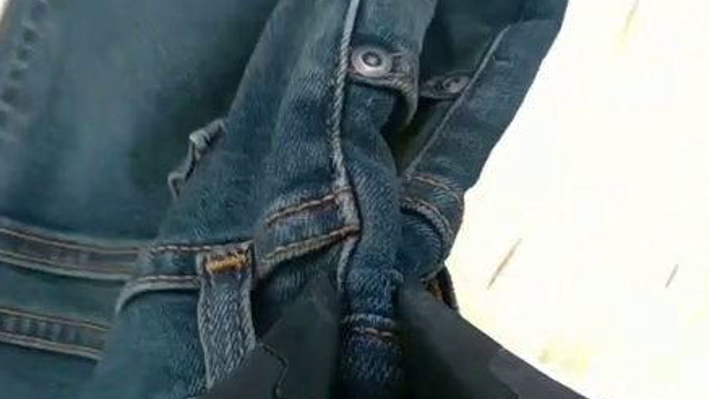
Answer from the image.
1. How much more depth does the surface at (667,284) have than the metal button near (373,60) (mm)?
131
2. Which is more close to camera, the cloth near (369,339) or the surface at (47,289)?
cloth near (369,339)
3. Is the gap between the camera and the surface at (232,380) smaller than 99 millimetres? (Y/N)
Y
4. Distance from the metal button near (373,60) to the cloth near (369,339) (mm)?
59
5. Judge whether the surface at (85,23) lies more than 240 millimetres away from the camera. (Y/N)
N
